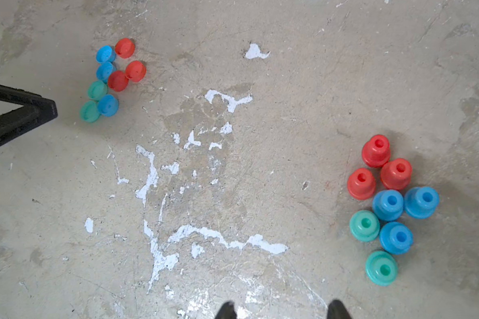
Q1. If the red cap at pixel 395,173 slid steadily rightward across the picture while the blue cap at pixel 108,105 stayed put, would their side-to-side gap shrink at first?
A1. no

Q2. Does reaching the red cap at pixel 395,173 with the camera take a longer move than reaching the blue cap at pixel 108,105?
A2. no

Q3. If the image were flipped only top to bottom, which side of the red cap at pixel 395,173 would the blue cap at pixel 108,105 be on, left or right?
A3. left

